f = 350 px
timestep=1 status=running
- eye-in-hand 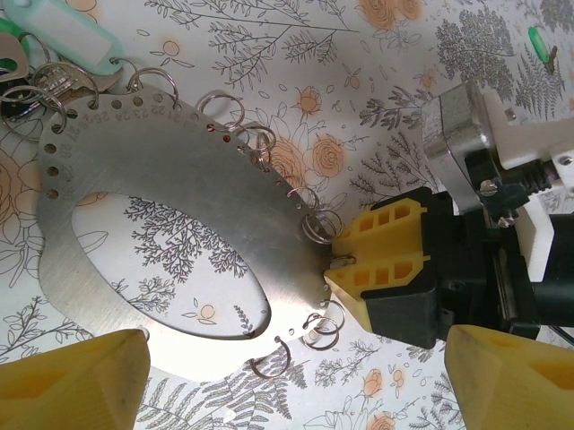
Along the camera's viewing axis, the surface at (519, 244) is 16.2 centimeters out.
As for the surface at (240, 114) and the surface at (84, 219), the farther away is the surface at (240, 114).
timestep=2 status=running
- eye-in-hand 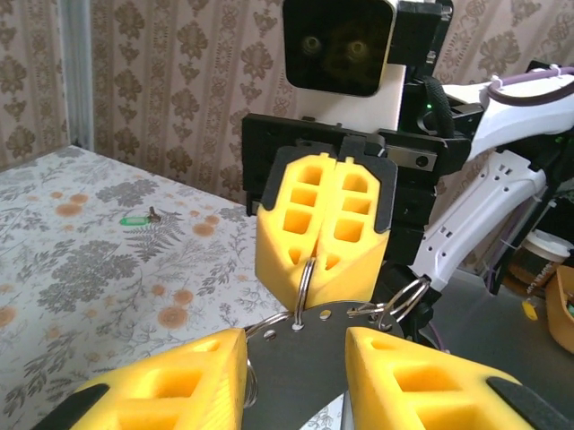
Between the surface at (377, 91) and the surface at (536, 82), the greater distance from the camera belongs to the surface at (536, 82).
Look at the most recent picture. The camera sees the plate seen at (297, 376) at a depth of 11.5 centimeters.
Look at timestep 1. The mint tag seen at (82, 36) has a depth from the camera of 16.0 centimeters.
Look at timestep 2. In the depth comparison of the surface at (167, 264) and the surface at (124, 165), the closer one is the surface at (167, 264).
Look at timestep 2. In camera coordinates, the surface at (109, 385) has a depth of 6.4 centimeters.
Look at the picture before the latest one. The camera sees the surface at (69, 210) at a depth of 15.3 centimeters.
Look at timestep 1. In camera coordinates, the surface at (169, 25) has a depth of 18.3 centimeters.
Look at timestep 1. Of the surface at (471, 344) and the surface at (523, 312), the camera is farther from the surface at (523, 312).
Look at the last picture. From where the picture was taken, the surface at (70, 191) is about 66.8 centimeters away.
